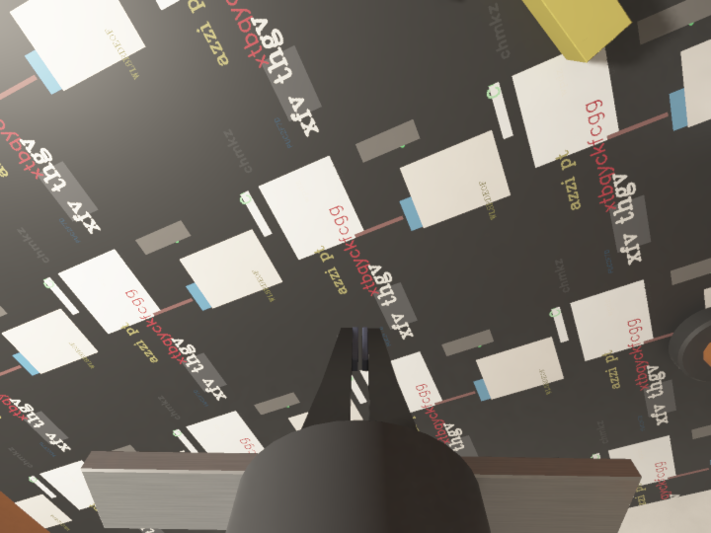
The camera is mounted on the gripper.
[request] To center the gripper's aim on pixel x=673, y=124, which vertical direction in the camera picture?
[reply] That's a move up.
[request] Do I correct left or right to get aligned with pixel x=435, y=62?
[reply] That's right.
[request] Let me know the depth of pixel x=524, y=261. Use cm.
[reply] Maybe 45.3 cm.
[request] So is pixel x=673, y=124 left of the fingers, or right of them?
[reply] The answer is right.
